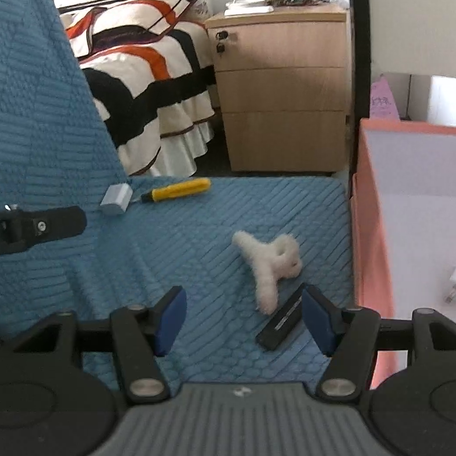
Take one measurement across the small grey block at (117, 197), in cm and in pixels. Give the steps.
Real size: about 5.6 cm
Edges: (109, 214), (125, 183)
Apparent size = sqrt((125 - 109)^2 + (214 - 183)^2) = 35 px
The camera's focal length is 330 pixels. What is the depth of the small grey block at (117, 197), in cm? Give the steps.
Depth = focal length * real size / apparent size = 330 * 5.6 / 35 = 52.8 cm
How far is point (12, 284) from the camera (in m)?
0.317
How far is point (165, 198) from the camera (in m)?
0.504
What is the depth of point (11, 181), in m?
0.334
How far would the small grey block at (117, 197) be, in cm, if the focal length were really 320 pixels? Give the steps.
Depth = focal length * real size / apparent size = 320 * 5.6 / 35 = 51.2 cm
